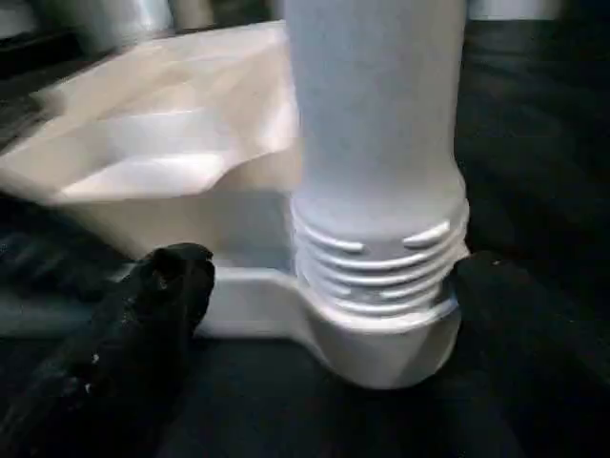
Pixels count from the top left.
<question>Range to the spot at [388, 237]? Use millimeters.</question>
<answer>approx. 93 mm</answer>
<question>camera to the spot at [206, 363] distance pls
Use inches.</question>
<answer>approx. 5.1 in</answer>
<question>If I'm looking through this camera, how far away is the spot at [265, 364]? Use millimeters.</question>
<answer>approx. 125 mm</answer>
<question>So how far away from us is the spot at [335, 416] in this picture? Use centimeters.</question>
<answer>approx. 10.7 cm</answer>
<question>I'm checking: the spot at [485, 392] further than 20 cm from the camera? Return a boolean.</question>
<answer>false</answer>
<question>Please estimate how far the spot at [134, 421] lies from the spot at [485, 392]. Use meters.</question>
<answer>approx. 0.092 m</answer>
